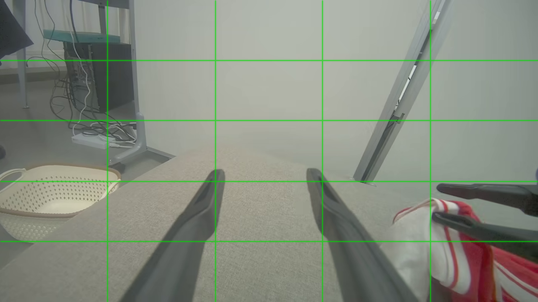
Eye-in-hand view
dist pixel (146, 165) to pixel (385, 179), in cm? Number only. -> 102.4
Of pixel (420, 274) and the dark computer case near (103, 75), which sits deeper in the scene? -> dark computer case near (103, 75)
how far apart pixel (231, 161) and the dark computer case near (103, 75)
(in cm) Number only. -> 144.5
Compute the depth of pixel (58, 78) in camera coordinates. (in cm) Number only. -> 141.2
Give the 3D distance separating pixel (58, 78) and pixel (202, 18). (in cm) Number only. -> 149.2
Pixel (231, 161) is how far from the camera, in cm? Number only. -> 43.2
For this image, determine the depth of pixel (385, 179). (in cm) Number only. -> 72.4
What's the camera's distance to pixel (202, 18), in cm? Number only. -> 68.5
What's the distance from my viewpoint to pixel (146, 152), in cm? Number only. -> 102.4
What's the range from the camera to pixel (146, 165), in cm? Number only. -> 97.1
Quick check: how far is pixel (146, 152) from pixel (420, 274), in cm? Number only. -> 114.0
